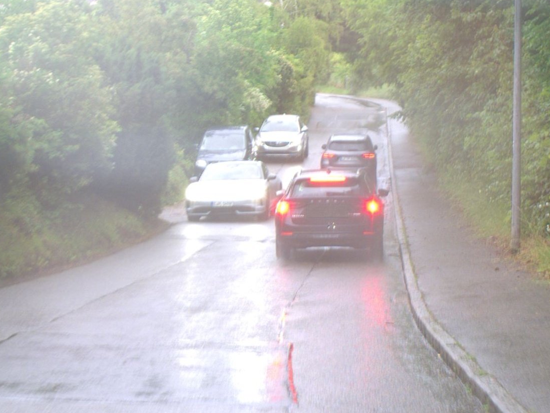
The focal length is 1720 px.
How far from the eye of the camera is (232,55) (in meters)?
59.8

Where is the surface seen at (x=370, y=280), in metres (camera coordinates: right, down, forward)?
(1.24, 0.95, 22.46)

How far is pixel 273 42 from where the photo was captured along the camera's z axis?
72204mm

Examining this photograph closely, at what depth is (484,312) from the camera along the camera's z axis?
52.9ft

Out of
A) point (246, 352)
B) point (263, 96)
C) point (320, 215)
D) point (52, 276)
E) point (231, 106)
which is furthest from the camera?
point (263, 96)

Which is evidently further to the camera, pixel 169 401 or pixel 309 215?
pixel 309 215

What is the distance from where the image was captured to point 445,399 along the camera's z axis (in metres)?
11.4

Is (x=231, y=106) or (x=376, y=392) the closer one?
(x=376, y=392)

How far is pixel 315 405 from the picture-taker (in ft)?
36.1

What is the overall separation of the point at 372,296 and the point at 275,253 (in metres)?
7.64

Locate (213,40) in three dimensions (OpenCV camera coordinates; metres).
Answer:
(-2.46, -6.57, 68.65)

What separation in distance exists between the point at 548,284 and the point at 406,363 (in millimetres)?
5884

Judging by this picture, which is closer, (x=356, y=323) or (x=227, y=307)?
(x=356, y=323)

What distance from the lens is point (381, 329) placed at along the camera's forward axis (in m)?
16.2

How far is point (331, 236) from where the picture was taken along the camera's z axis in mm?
26760

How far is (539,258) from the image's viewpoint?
23.6 m

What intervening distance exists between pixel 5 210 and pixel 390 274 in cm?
543

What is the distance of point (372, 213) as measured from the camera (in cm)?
2696

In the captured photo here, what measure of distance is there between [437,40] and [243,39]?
626 inches

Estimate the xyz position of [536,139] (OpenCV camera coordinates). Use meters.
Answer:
(3.84, -0.98, 25.46)

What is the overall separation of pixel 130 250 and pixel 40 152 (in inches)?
198

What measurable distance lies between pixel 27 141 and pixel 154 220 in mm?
11134

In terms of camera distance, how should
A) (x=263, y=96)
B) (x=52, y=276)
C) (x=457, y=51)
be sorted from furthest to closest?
(x=263, y=96)
(x=457, y=51)
(x=52, y=276)
